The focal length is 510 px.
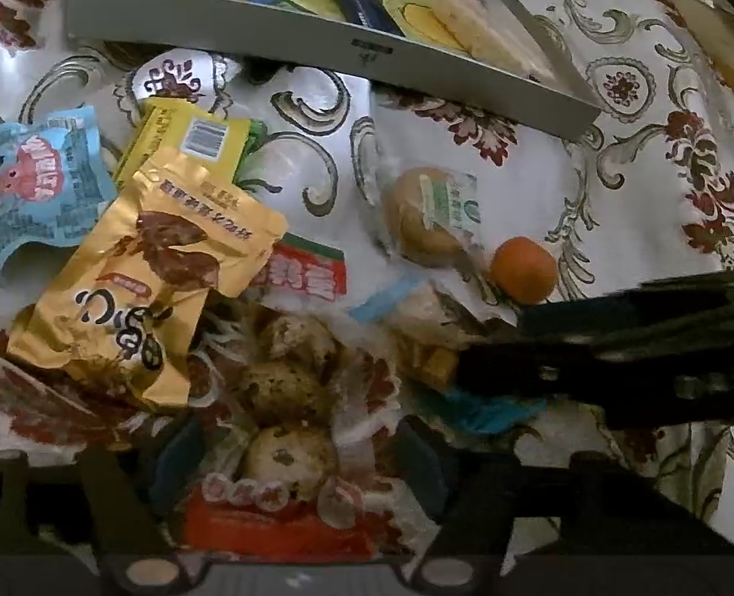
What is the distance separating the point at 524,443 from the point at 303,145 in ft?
0.545

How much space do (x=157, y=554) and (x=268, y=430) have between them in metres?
0.086

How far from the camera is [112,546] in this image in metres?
0.059

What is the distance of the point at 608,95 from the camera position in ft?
1.255

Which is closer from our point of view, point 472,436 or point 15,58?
point 472,436

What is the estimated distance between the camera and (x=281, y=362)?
0.165m

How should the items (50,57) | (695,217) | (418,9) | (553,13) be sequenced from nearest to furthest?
(50,57), (695,217), (418,9), (553,13)

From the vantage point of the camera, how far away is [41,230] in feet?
0.501

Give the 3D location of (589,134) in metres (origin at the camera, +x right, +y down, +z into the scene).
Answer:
(0.184, -0.132, 0.367)

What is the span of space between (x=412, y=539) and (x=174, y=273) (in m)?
0.119

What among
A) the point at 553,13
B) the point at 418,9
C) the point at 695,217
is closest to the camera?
the point at 695,217

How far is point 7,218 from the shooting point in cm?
15.1

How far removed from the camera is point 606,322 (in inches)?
7.14

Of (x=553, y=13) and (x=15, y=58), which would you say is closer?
(x=15, y=58)

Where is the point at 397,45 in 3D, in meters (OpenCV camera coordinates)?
(0.021, -0.140, 0.255)

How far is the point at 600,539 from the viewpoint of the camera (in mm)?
65

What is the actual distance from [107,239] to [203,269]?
0.037 meters

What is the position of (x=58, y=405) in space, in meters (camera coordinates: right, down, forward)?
(-0.081, 0.029, 0.112)

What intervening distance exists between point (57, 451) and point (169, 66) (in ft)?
0.680

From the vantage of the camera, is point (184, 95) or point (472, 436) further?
point (184, 95)

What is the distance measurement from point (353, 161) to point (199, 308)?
0.125m

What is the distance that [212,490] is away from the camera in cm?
12.4

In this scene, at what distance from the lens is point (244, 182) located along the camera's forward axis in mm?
217
